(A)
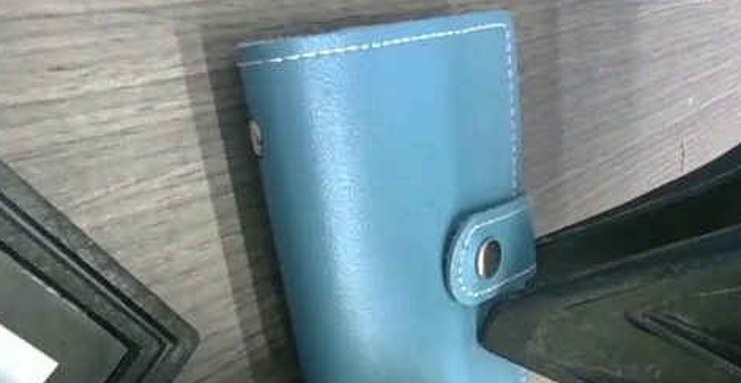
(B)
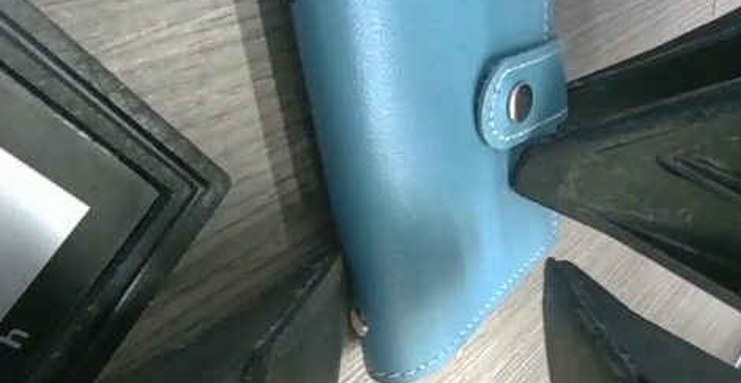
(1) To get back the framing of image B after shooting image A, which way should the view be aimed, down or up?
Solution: down
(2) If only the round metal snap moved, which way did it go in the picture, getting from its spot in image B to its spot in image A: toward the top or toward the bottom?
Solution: toward the bottom
